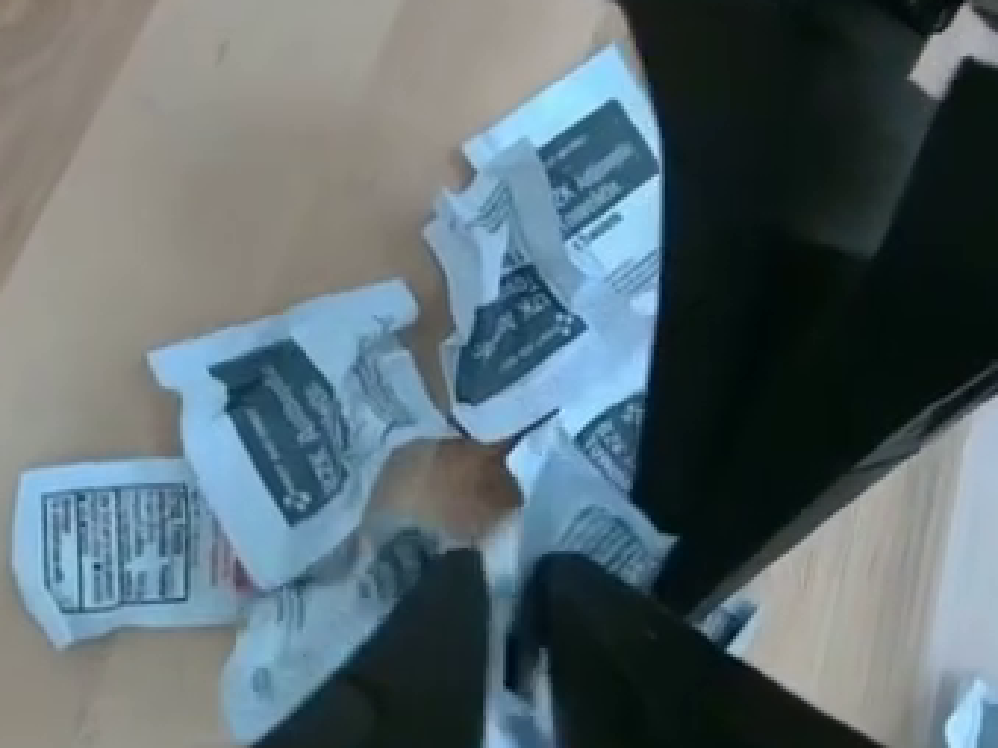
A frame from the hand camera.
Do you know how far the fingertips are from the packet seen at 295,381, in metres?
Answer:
0.083 metres in a straight line.
